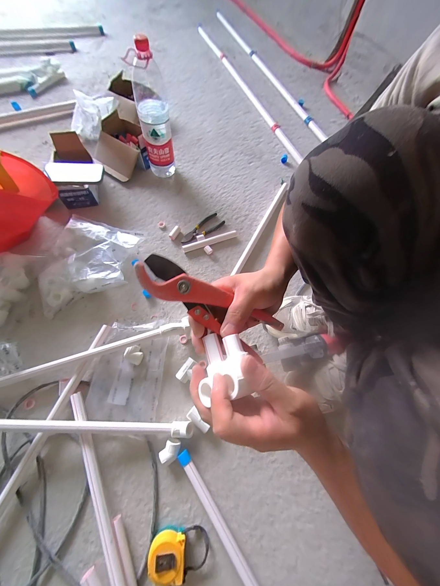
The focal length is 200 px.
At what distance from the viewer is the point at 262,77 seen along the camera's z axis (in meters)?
1.085

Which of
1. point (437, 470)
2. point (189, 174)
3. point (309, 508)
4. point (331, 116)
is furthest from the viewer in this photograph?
point (331, 116)

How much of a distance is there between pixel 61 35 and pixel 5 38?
231 millimetres

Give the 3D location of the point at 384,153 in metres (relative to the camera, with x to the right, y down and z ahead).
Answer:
(0.117, -0.099, 0.146)

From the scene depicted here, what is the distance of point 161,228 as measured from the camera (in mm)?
659

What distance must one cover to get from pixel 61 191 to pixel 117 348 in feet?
1.626

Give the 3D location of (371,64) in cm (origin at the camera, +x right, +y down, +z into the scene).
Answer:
(69.5, -104.9, 94.2)

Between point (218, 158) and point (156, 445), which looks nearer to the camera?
point (156, 445)

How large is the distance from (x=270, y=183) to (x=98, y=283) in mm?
687

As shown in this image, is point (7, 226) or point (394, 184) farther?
point (7, 226)

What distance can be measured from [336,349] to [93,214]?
2.587 feet

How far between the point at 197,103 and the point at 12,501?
1.415 metres

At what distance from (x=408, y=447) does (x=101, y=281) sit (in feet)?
1.885

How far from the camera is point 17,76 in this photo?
2.753 feet

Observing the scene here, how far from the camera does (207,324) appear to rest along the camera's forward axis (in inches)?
10.35

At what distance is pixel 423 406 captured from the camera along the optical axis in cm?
13.3

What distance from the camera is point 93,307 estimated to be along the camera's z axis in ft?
1.754

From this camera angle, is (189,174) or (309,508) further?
(189,174)

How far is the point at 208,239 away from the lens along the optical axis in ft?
2.100

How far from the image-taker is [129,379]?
0.488 m

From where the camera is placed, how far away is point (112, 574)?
34.0 centimetres

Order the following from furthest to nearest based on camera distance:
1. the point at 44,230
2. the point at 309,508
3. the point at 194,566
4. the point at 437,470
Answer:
1. the point at 44,230
2. the point at 309,508
3. the point at 194,566
4. the point at 437,470

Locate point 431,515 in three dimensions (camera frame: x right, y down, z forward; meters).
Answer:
(0.107, 0.113, 0.104)
